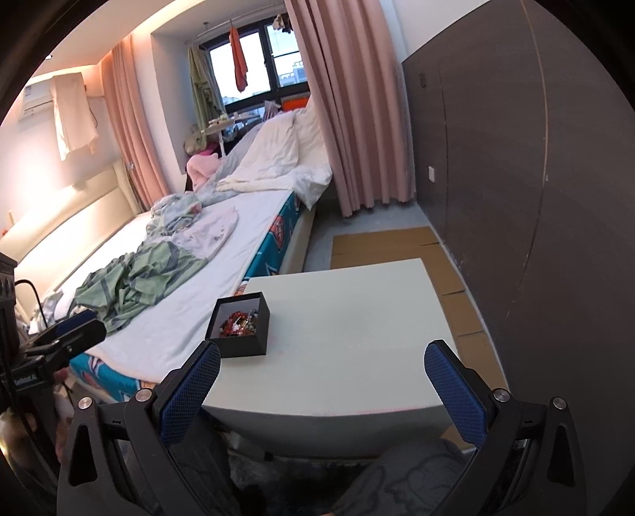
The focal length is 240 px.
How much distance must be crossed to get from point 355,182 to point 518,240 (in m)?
1.300

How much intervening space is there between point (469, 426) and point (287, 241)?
106.5 centimetres

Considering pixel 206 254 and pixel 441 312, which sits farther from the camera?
pixel 206 254

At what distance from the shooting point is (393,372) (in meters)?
0.343

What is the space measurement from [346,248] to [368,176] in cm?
61.6

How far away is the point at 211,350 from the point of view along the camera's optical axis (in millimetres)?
102

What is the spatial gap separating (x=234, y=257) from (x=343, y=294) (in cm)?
40.4

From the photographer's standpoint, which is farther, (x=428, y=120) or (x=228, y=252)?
(x=428, y=120)

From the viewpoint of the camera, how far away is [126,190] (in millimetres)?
1831

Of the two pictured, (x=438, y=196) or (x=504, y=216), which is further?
(x=438, y=196)

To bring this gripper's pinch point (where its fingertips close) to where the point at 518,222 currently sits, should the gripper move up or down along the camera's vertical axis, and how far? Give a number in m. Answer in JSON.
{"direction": "up", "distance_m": 0.192}

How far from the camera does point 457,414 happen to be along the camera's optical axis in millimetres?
72

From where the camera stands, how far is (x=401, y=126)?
1.455 m

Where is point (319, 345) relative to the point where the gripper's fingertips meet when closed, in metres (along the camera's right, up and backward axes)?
(-0.004, -0.091, -0.290)

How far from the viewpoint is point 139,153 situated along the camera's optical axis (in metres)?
1.634

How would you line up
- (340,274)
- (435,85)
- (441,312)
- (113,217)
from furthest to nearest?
(113,217) > (435,85) > (340,274) > (441,312)

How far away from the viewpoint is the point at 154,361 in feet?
1.411

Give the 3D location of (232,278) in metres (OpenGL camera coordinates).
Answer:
(-0.245, -0.013, -0.649)

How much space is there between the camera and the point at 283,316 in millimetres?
497

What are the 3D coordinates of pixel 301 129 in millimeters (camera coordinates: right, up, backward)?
(-151, 1127, -1680)

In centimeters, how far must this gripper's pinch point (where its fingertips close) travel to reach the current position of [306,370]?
28.0

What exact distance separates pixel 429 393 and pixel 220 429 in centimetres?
45.8

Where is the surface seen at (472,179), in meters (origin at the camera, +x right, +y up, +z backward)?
(0.631, 0.393, -0.826)

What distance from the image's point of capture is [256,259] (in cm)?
73.0

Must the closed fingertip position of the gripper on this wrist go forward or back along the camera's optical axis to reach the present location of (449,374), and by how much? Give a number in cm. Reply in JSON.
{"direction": "back", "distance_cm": 4.7}

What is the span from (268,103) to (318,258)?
77.75 inches

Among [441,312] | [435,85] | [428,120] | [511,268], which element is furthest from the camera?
[428,120]
